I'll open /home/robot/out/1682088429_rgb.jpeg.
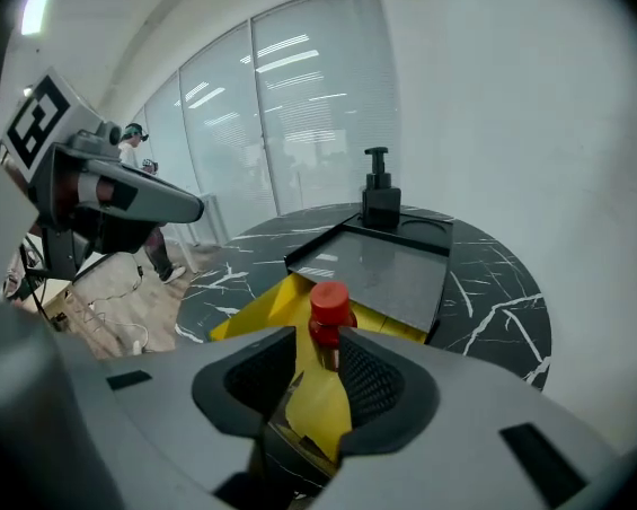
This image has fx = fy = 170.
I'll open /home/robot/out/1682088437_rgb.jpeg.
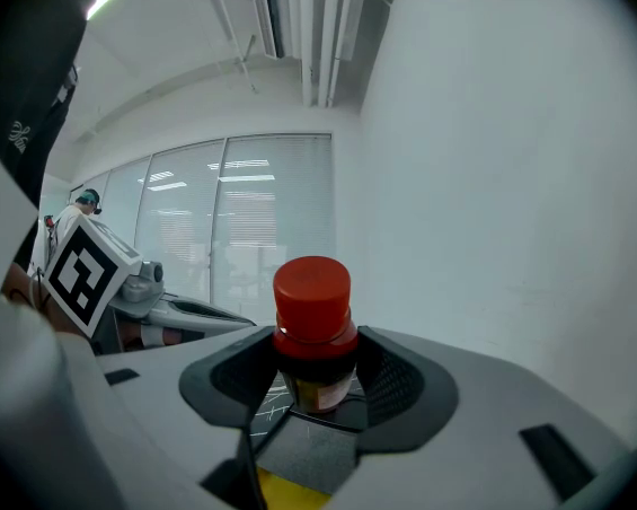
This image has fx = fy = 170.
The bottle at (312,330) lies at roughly seven centimetres from the camera.
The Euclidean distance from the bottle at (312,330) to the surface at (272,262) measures one hundred thirty-seven centimetres.
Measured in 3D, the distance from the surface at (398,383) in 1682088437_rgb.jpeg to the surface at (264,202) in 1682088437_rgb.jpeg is one hundred fifty-two centimetres.
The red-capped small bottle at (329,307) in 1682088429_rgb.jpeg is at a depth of twelve centimetres.
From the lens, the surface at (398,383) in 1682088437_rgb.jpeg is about six centimetres away.
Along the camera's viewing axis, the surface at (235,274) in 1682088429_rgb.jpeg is thirty-six centimetres out.
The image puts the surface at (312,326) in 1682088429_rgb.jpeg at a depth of fourteen centimetres.
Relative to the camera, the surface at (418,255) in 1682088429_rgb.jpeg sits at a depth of twenty-four centimetres.
